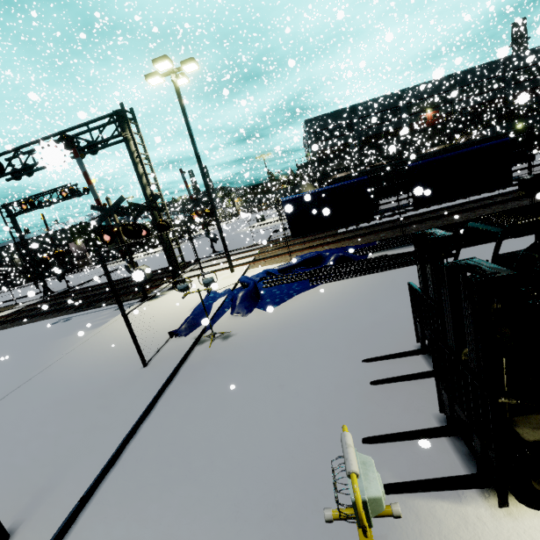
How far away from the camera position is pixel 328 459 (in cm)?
351

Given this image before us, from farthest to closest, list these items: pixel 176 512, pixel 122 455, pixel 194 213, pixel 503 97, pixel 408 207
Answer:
pixel 503 97 → pixel 194 213 → pixel 408 207 → pixel 122 455 → pixel 176 512

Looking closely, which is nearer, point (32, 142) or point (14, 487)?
point (14, 487)

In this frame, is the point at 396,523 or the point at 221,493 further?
the point at 221,493

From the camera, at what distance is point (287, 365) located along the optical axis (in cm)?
571

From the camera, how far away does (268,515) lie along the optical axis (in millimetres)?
3067

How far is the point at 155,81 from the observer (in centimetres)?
1307

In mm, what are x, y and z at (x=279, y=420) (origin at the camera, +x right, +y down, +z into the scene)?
(152, 2331, 4346)

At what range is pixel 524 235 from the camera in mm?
9311

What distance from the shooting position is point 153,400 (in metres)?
5.57

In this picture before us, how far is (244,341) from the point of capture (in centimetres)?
725

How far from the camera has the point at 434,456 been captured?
10.6ft

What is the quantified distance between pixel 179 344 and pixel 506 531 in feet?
22.9

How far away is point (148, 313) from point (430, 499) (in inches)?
436

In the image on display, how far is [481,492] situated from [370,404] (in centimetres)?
154

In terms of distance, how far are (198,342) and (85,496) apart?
4.31 meters

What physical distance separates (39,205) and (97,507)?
1132 inches

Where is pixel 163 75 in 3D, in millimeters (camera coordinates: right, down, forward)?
(-4864, -8882, 12887)

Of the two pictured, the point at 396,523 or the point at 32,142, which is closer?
the point at 396,523

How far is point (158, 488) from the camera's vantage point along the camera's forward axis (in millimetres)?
3747

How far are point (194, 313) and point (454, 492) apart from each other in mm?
7706

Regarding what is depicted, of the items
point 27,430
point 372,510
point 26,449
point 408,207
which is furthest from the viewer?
point 408,207

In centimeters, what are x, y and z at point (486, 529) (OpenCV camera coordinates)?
(193, 231, 250)
